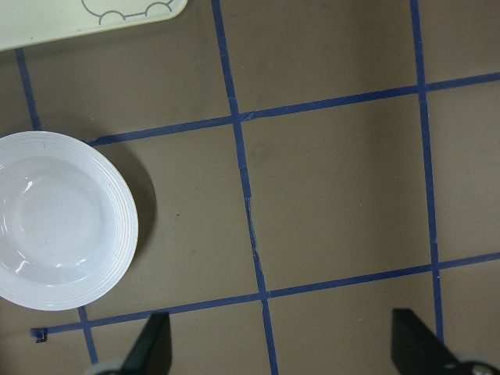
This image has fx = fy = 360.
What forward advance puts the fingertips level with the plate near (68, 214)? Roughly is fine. 31 centimetres.
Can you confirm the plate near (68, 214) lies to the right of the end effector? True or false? False.
